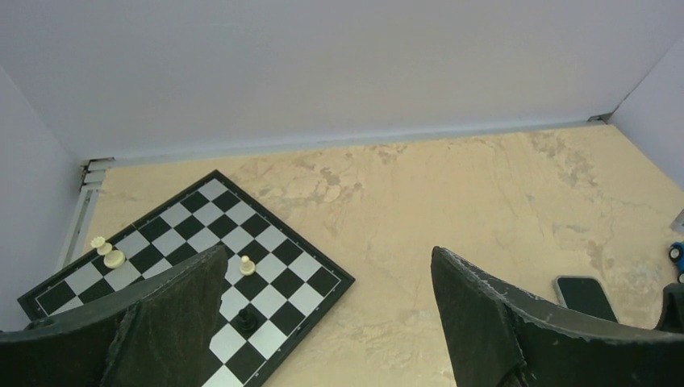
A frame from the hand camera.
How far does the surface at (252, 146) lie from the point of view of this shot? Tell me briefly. 68.1 cm.
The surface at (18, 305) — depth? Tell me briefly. Roughly 45.3 cm from the viewpoint.
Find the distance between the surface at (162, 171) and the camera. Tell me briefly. Estimated at 62.6 cm.
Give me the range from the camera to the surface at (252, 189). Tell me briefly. 61.4 cm from the camera.
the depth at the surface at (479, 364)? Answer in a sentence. The depth is 9.5 cm.
